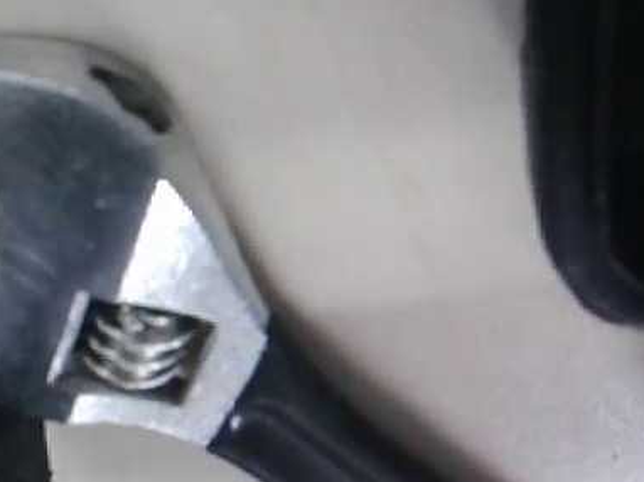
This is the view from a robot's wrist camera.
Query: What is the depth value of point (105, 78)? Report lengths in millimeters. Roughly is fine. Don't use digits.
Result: Ninety-four millimetres
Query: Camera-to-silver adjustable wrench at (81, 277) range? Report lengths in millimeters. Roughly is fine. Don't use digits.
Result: One hundred one millimetres
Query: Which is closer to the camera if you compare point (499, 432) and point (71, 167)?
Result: Point (71, 167)
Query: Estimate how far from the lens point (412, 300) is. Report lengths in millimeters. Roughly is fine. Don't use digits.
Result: One hundred thirteen millimetres
